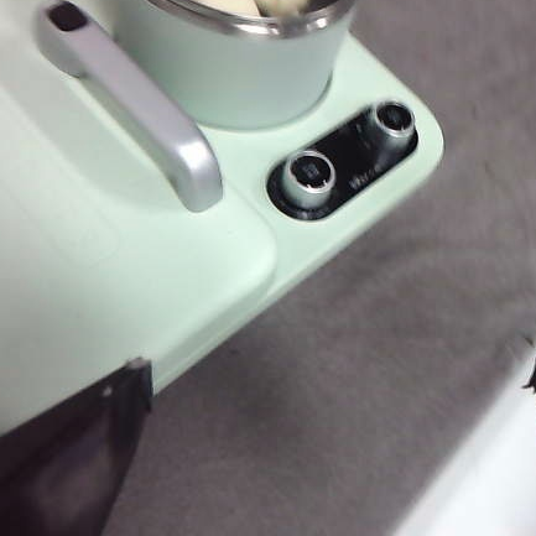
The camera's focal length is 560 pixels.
lateral offset of the steamer at x=239, y=66 from the gripper fingers? Answer in a sentence.

The sideways correction needed to align the end effector with the steamer at x=239, y=66 is 2.5 inches left.

Along the viewing direction, how far away is the steamer at x=239, y=66? Answer in a sentence.

The estimated depth of the steamer at x=239, y=66 from the camera is 12.9 inches.

